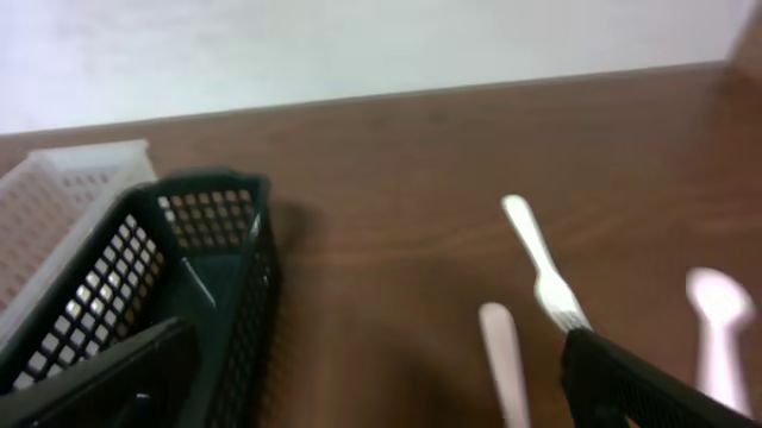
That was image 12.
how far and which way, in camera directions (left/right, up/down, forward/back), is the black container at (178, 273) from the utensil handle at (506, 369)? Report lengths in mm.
275 mm to the left, then 51 mm up, then 93 mm forward
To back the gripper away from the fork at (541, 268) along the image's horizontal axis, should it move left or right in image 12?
Left
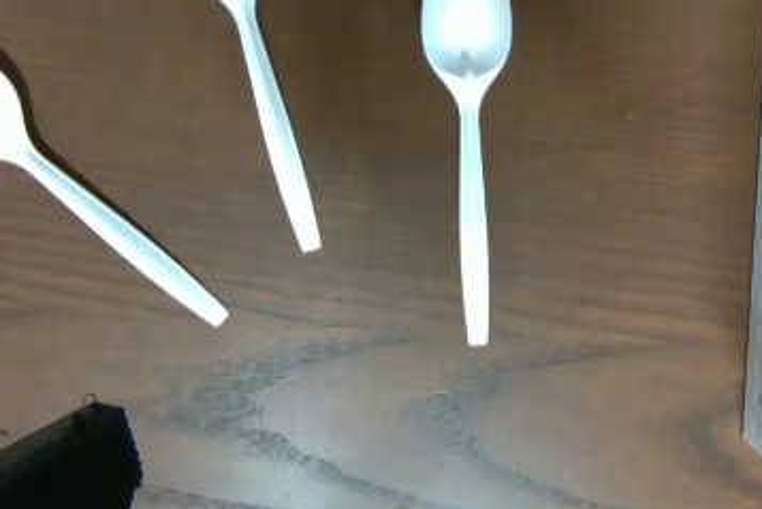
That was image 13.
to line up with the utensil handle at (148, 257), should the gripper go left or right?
Left
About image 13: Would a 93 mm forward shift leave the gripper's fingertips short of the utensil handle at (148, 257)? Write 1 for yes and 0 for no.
1
